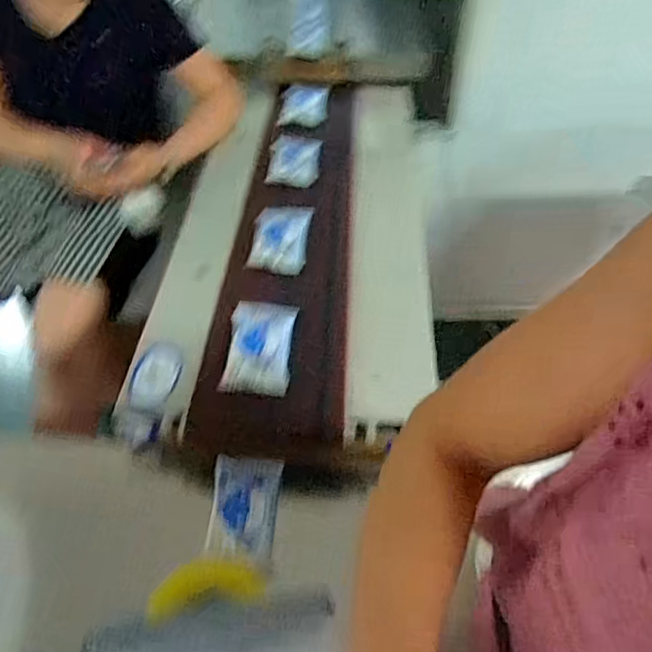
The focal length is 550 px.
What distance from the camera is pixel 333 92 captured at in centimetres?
133.1

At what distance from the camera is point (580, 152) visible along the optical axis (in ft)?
5.12

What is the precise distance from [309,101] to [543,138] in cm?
70.6

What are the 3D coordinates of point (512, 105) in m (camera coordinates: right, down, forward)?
(0.469, -0.552, 1.412)

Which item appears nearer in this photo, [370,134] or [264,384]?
[264,384]

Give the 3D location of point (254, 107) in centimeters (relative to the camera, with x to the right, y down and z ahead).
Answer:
(-15.1, -45.8, 118.5)

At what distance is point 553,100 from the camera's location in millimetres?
1412

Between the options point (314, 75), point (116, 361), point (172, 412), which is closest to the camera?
point (172, 412)

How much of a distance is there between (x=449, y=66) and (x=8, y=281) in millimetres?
1077

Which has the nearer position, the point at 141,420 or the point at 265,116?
the point at 141,420

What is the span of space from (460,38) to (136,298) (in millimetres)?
918

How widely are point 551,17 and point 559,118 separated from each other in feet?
1.03

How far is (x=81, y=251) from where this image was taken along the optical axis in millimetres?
1148

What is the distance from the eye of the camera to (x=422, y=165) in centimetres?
154.9

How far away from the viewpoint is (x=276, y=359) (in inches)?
28.92

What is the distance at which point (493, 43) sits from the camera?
4.148 feet

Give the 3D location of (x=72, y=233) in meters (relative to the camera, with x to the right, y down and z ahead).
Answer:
(-0.511, -0.185, 1.130)

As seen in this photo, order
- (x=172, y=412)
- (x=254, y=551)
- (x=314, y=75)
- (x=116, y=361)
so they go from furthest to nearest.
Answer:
(x=314, y=75) > (x=116, y=361) > (x=172, y=412) > (x=254, y=551)

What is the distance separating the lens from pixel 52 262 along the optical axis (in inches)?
44.85

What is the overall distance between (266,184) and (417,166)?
2.106 feet

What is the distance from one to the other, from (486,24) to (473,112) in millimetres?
232

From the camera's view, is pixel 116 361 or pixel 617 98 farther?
pixel 617 98

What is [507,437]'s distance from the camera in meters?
0.34
